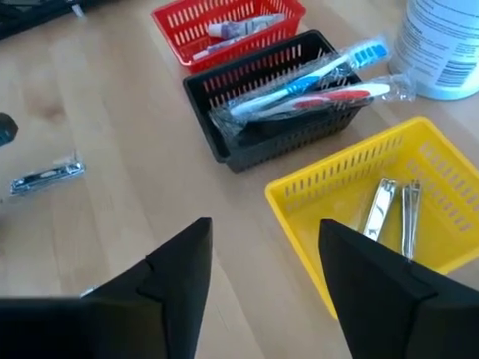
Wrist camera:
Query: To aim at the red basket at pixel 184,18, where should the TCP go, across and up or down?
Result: 81 millimetres to the left, then 102 millimetres up
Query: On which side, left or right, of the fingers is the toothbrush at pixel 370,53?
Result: Right
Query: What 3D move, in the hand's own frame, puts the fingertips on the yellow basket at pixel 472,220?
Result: 175 millimetres to the right, then 66 millimetres down, then 131 millimetres forward
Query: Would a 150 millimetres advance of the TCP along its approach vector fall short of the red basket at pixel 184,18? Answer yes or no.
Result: Yes
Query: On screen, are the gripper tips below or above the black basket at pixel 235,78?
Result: Below
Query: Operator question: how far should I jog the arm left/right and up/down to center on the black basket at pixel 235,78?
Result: 16 millimetres to the left, then 34 millimetres up
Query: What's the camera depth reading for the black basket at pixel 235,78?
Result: 349 millimetres
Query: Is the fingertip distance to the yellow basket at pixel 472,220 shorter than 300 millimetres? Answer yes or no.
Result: Yes
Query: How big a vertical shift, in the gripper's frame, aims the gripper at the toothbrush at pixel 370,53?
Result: 59 millimetres up
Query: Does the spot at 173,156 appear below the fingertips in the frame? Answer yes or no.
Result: No
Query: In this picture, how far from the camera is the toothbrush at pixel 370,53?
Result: 301 millimetres
